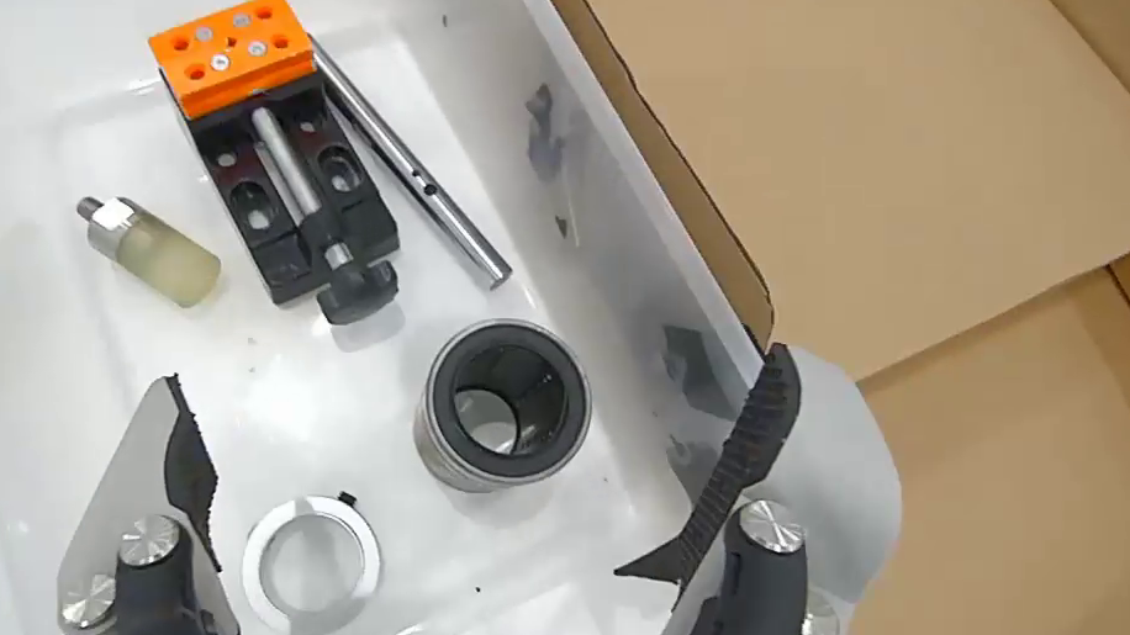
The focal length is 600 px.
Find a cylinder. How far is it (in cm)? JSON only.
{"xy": [506, 401], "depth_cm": 24.3}
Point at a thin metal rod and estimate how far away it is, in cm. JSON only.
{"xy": [386, 143], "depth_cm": 27.0}
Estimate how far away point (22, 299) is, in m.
0.24
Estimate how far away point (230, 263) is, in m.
0.26
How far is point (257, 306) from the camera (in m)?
0.25
